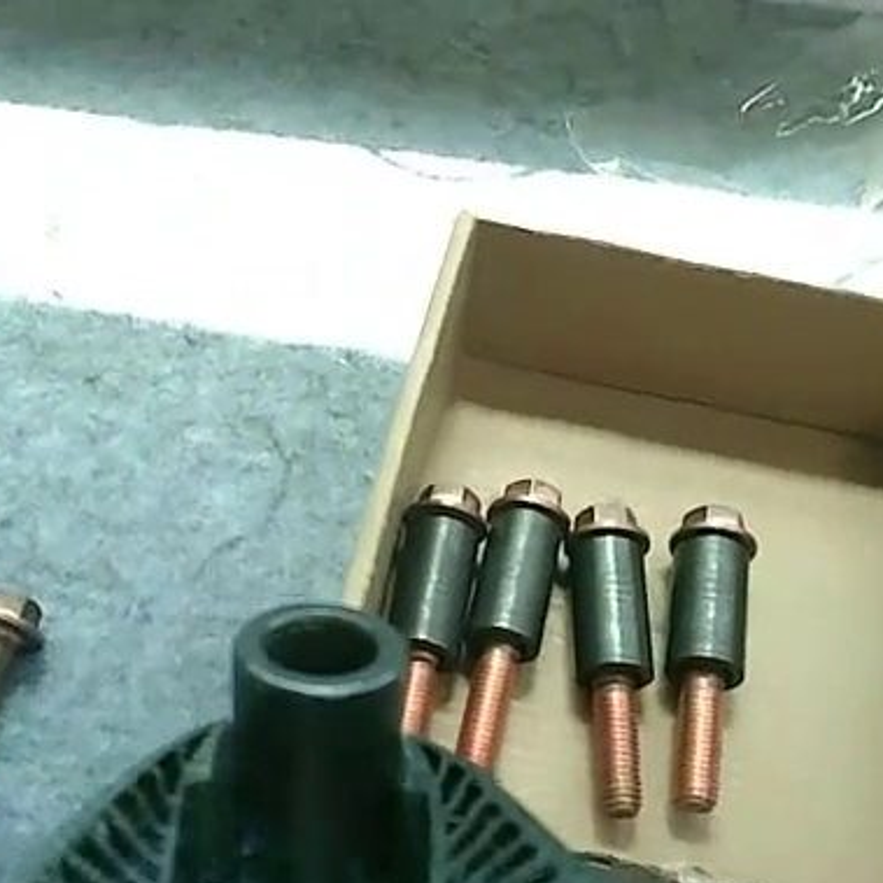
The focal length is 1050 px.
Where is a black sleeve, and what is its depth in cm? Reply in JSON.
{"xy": [315, 746], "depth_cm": 10.6}
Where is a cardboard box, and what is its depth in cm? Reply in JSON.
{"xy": [716, 350], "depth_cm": 28.2}
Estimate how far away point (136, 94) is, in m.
0.36
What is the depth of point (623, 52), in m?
0.39
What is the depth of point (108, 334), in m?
0.30
